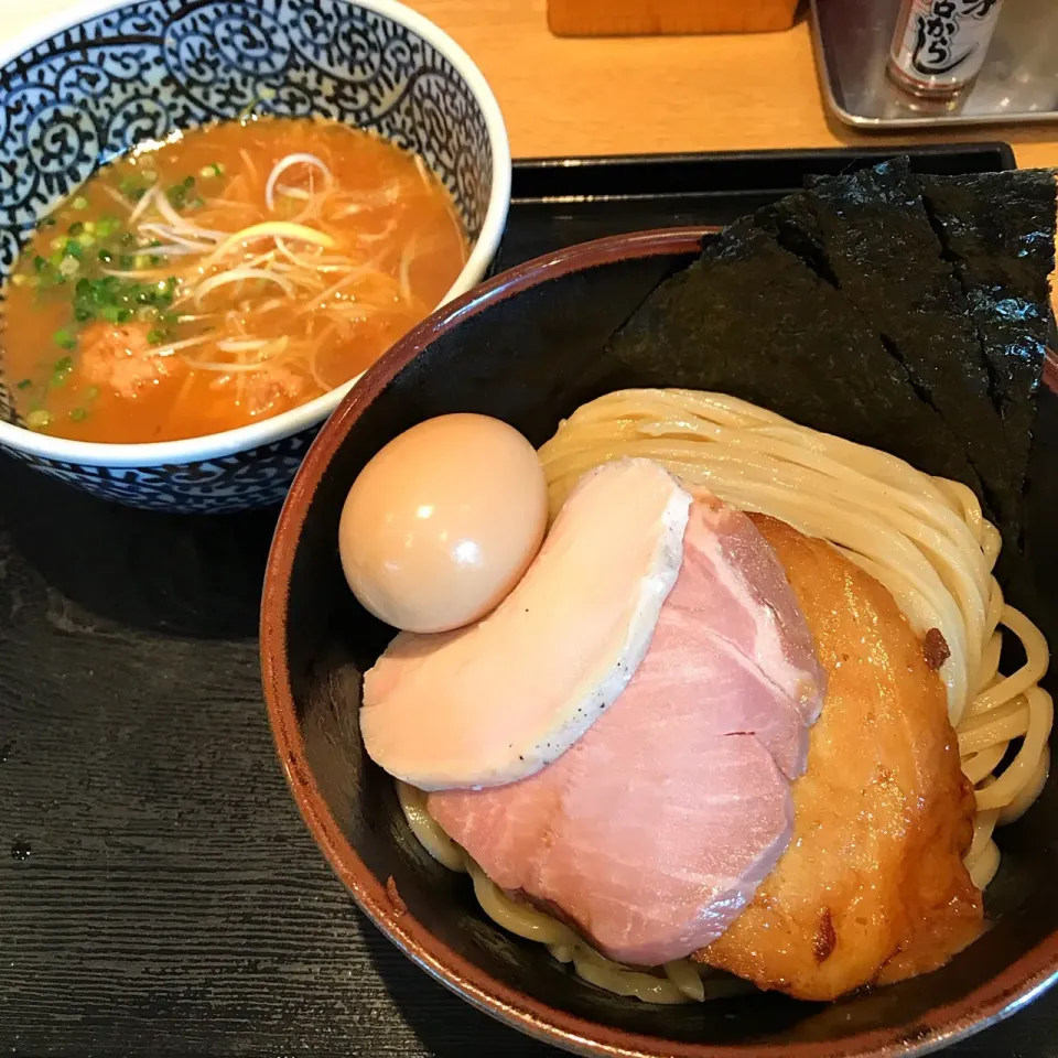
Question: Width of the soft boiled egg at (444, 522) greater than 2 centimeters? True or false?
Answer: True

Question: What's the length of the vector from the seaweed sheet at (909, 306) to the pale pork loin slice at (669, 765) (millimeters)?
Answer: About 141 millimeters, straight-line.

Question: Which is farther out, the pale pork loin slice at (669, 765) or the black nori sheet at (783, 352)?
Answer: The black nori sheet sits farther back.

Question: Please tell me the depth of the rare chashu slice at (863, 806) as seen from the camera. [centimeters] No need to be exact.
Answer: It's 35 centimeters away.

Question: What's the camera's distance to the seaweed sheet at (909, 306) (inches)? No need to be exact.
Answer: It's about 15 inches away.

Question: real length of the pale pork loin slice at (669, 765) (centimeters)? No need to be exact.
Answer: Best guess, 10 centimeters.

